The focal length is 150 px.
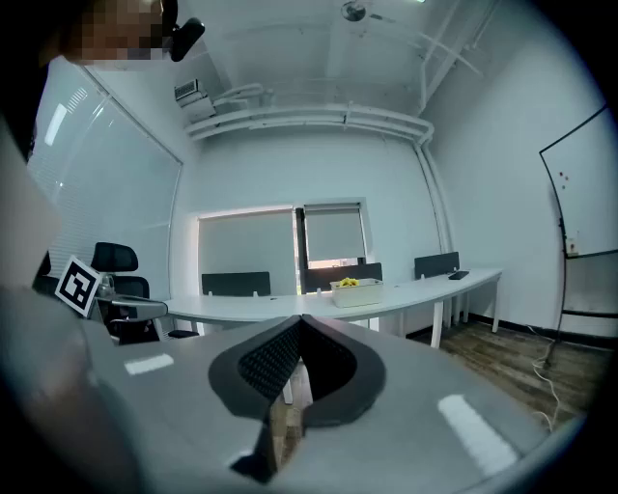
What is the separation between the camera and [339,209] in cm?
174.5

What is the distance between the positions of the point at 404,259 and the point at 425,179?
1267 millimetres

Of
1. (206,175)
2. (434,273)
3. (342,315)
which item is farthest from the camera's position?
(206,175)

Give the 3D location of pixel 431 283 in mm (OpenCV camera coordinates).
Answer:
(1203, 382, 1140)

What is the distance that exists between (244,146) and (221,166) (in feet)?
1.36

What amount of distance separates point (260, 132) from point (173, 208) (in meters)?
1.50

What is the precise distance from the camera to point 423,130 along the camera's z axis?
4.990 feet

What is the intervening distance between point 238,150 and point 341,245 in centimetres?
182.0

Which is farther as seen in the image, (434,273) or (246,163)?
(246,163)

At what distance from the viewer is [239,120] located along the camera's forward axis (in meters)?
1.44

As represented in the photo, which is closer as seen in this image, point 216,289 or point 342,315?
point 342,315

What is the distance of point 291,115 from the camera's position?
1.46m

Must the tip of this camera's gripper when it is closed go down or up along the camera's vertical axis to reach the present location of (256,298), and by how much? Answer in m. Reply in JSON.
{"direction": "down", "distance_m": 0.468}

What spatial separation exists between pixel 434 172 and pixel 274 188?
2264mm

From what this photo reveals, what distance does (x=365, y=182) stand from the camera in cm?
161.1

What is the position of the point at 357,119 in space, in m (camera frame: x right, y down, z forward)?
(0.633, -1.566, 1.441)

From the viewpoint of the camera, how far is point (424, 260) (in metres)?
1.38

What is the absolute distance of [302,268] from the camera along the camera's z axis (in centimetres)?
168.7

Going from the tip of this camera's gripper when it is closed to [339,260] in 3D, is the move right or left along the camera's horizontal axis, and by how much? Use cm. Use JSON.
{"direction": "right", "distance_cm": 40.1}

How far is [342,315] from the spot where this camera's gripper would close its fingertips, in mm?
819

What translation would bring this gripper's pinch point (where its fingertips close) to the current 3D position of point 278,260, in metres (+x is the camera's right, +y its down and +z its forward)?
(-0.311, 0.126, 1.489)

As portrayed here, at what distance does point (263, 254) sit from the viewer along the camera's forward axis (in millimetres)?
1599

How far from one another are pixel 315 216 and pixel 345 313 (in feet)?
3.88

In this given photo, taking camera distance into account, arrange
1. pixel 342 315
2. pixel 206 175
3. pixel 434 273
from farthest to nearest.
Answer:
pixel 206 175
pixel 434 273
pixel 342 315

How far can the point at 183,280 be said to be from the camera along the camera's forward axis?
1342mm

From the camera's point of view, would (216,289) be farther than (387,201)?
No

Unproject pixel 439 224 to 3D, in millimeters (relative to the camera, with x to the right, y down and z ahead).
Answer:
(1773, -263, 1545)
